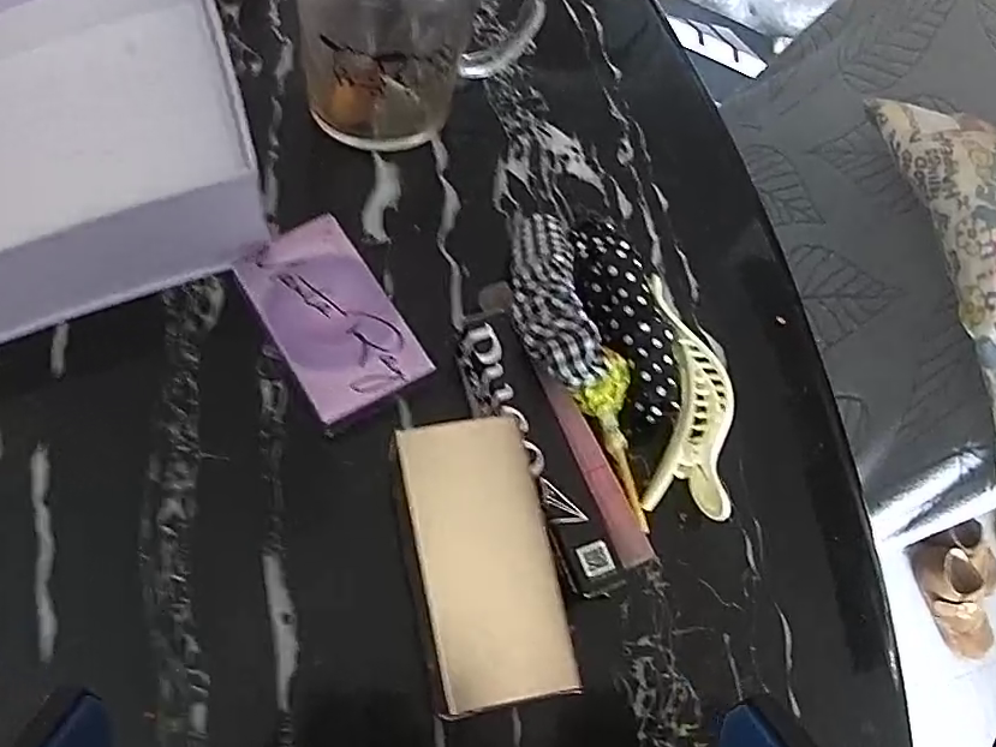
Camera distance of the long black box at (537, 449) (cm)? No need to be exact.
Roughly 27 cm.
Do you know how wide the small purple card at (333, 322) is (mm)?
That'd be about 51 mm.
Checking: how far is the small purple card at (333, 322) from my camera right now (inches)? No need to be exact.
12 in or so.
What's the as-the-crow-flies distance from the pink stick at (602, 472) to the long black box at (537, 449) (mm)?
Approximately 33 mm.
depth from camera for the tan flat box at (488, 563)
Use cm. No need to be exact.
Its depth is about 24 cm.
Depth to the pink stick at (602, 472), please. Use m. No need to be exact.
Somewhere near 0.29 m.
